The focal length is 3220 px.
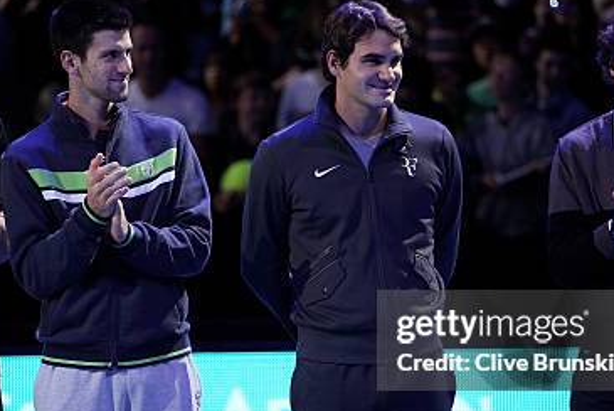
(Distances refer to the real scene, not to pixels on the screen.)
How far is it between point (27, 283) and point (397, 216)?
1.10m

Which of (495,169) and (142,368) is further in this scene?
(495,169)

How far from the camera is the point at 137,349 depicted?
9.21 meters

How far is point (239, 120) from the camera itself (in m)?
16.6

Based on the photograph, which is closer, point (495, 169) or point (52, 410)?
point (52, 410)

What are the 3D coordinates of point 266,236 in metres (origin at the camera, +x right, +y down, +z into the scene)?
(-0.12, 0.09, 9.64)

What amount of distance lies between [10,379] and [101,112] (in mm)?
3604

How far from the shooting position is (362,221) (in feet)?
30.7

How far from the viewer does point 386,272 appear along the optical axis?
9306 millimetres

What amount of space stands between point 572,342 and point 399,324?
2946mm

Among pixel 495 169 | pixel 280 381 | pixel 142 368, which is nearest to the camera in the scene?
pixel 142 368

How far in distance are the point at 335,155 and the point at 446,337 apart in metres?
3.98

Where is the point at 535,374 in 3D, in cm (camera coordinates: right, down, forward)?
(93, 69, 1306)

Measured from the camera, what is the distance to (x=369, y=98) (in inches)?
371

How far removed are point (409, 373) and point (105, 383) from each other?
874 millimetres

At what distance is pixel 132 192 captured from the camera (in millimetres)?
9364

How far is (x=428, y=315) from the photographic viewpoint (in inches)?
368

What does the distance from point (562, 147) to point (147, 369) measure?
162 cm

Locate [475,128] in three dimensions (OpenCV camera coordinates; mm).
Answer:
(866, -394, 16572)

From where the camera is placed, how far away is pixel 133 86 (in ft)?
56.1

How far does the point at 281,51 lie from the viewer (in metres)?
17.8

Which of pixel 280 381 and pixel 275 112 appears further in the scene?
pixel 275 112

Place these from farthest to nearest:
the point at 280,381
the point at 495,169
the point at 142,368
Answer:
the point at 495,169
the point at 280,381
the point at 142,368
